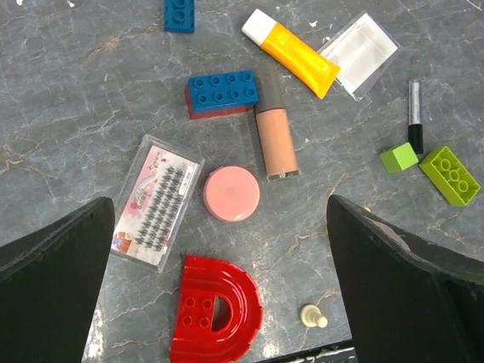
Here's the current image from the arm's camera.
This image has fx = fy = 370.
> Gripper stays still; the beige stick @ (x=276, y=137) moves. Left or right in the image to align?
left
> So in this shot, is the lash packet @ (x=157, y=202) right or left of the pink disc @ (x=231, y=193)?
left
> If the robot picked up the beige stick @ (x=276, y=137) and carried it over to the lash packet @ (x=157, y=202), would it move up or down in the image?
down
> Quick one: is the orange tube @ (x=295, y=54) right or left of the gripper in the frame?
right
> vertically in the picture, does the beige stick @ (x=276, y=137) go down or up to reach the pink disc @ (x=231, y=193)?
down
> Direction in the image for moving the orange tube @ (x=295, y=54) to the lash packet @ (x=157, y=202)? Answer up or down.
down
